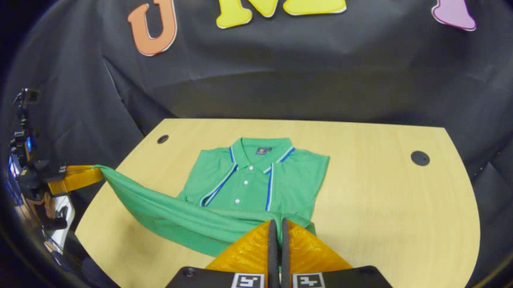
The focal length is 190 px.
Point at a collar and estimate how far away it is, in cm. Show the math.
Location: (243, 157)
Endpoints: (230, 155), (288, 155)
Size in pixels = 288 - 230 = 58 px
Physical size ~ 15.5 cm
Depth = focal length * physical size / size in pixels = 190 * 15.5 / 58 = 50.8 cm
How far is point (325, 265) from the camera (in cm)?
7.5
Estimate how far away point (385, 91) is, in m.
0.431
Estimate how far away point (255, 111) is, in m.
0.612
